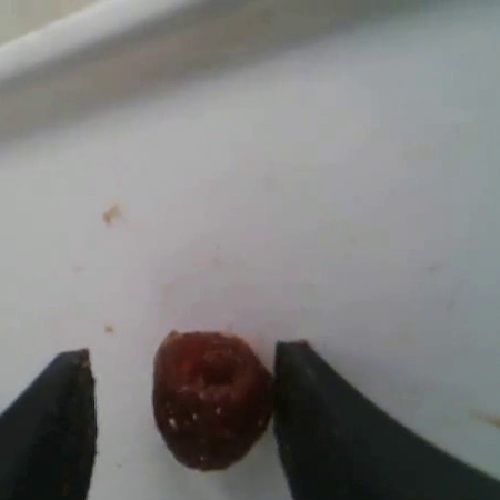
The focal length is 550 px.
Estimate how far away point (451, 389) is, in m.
0.113
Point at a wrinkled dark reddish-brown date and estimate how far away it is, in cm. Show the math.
Location: (212, 400)
Endpoints: (213, 331), (213, 470)
Apparent size = 470 - 331 = 139 px
True size: about 2.9 cm
Distance = focal length * true size / apparent size = 550 * 2.9 / 139 = 11.5 cm
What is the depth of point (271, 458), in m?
0.140
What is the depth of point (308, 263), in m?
0.116
